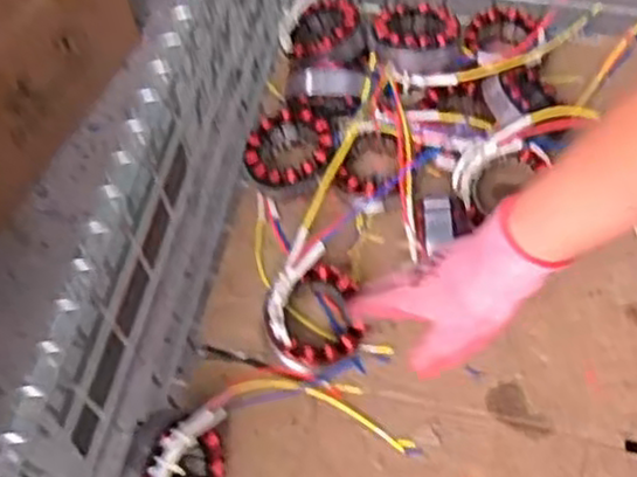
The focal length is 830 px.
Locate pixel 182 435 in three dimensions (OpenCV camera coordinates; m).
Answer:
(-0.094, 0.135, 0.590)

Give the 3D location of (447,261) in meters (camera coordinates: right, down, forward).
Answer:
(0.079, 0.013, 0.519)

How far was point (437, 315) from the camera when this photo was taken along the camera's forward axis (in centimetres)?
53.0

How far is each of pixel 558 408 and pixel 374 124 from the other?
0.954 feet

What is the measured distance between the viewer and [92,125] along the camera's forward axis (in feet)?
3.220

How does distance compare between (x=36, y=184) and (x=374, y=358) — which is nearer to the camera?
(x=374, y=358)

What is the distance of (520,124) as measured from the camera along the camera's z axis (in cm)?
69.9

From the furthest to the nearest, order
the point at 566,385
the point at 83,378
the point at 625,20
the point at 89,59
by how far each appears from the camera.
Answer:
the point at 89,59
the point at 625,20
the point at 566,385
the point at 83,378

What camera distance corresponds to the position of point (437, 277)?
52.4cm

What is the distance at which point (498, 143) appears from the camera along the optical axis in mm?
704

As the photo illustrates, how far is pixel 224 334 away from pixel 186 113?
0.205 meters

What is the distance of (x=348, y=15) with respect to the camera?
0.797 meters

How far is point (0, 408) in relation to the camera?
82.7cm

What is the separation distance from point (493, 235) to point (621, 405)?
295 millimetres

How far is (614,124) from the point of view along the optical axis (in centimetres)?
38.4

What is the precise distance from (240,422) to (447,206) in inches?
9.41

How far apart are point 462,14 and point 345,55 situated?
0.183 m

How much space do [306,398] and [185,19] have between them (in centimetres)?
31.9

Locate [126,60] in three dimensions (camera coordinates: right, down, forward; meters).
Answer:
(-0.240, -0.224, 1.014)

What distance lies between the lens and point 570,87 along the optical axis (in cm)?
81.6

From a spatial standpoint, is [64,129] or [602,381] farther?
[64,129]

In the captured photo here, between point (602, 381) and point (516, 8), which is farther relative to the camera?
point (516, 8)

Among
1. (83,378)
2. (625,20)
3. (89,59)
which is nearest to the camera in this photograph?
(83,378)
